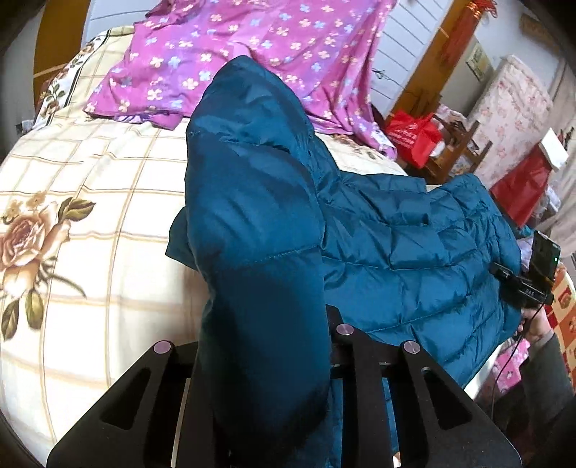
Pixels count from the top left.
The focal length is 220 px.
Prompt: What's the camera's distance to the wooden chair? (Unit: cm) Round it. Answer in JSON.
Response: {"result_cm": 91}

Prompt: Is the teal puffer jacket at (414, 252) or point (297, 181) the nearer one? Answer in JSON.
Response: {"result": "point (297, 181)"}

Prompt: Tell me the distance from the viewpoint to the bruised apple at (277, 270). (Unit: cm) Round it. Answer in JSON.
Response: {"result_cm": null}

